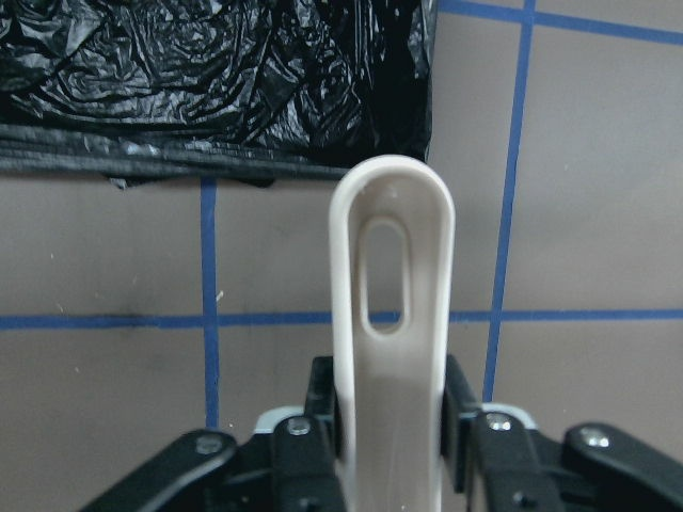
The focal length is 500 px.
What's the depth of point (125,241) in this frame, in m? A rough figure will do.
0.36 meters.
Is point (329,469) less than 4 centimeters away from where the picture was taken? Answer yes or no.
No.
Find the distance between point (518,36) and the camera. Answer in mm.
388 millimeters.
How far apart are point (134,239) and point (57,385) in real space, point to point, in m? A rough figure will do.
0.12 meters.
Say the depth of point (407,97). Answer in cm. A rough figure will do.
37 centimeters.
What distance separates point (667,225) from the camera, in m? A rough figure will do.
0.45 meters.
